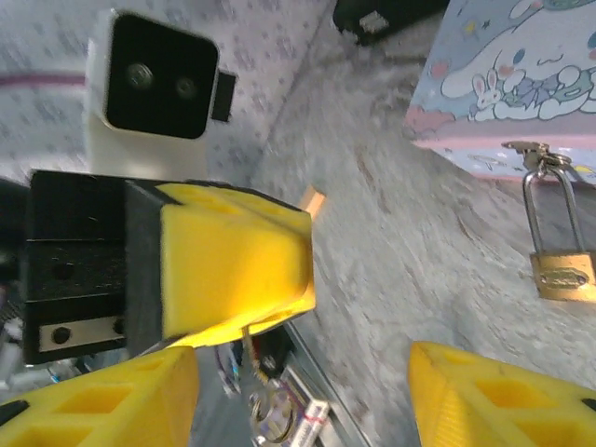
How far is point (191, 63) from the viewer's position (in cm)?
12.0

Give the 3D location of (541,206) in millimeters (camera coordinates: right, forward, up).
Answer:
(154, 229, 11)

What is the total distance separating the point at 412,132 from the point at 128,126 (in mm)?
182

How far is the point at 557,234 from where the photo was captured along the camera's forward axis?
8.52 inches

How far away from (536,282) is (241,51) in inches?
24.61

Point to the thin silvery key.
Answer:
(246, 335)

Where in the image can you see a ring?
(270, 416)

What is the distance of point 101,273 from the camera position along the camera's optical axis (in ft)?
0.386

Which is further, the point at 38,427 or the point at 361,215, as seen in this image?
the point at 361,215

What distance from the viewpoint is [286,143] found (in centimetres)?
63.1

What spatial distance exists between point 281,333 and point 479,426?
39.3cm

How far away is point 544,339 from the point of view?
205mm

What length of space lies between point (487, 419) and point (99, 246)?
115mm

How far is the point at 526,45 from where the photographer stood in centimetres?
18.6

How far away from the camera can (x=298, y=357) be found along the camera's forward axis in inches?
15.85

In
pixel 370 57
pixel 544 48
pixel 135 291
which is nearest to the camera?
pixel 135 291

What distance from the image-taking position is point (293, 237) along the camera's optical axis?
0.254ft

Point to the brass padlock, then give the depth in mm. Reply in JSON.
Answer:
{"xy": [563, 271], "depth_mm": 190}

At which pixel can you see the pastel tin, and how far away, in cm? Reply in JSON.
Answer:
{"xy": [507, 85], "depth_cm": 18.9}

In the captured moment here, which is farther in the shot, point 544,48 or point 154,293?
point 544,48

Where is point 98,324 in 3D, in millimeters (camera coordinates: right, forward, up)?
(-66, 119, -33)
